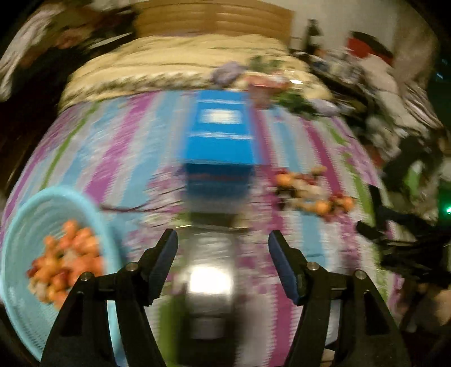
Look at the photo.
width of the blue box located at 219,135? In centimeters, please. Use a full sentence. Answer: A grasp on the blue box located at 219,135 requires a jaw opening of about 7.4 centimeters.
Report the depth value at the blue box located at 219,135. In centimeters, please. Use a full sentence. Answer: The range from the camera to the blue box located at 219,135 is 18.7 centimeters.
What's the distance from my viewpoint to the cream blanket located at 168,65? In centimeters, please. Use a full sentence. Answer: The cream blanket located at 168,65 sits 63.2 centimeters from the camera.
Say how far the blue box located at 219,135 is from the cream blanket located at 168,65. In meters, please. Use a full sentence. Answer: The distance separating the blue box located at 219,135 and the cream blanket located at 168,65 is roughly 0.730 meters.
